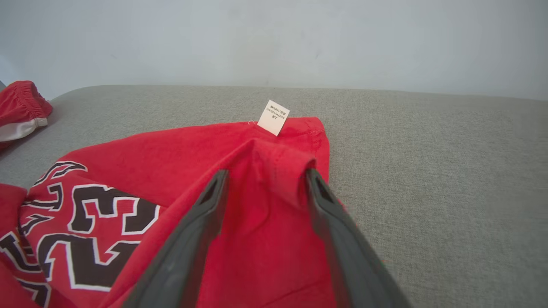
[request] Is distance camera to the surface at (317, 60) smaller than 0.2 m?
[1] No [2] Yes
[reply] 1
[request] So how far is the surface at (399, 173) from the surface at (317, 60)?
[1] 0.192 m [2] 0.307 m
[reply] 2
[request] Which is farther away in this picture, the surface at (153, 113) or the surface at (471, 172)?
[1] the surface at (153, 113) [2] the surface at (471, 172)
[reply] 1
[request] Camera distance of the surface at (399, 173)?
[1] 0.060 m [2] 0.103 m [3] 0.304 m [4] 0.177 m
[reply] 4
